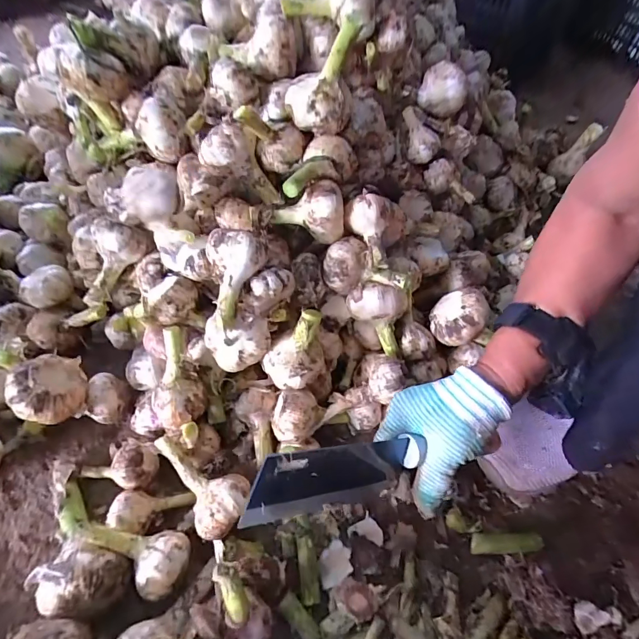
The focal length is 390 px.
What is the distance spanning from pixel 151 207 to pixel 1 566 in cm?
34.5

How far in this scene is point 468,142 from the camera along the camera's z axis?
0.49 metres

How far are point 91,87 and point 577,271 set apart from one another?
48.3 cm

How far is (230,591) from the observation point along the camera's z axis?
0.25 meters

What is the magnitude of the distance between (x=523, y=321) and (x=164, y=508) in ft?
1.16

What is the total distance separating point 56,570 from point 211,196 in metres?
0.34

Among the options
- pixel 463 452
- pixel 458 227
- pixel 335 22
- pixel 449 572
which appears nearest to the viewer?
pixel 463 452

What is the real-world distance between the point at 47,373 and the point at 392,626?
37.8 cm

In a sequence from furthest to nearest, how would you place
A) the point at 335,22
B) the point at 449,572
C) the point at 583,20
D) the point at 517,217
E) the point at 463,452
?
the point at 583,20 → the point at 517,217 → the point at 335,22 → the point at 449,572 → the point at 463,452

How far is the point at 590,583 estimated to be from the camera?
1.192 feet

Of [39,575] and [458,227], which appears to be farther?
[458,227]

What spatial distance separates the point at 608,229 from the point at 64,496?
0.51 metres

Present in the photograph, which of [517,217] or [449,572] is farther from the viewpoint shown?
[517,217]

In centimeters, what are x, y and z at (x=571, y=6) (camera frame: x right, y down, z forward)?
(67.3, -83.6, 104.4)

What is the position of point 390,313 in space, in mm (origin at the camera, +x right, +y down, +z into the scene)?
(71, -6, 390)

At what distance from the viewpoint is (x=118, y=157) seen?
430mm

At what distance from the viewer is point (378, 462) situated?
288 millimetres

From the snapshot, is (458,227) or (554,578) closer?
(554,578)

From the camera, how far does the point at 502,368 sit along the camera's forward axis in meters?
0.30

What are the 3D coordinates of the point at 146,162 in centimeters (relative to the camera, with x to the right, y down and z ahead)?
(-19.0, -17.2, 42.8)

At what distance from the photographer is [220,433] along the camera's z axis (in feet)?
1.33

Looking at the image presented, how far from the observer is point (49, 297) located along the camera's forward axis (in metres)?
0.44

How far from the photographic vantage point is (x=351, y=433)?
1.367 feet
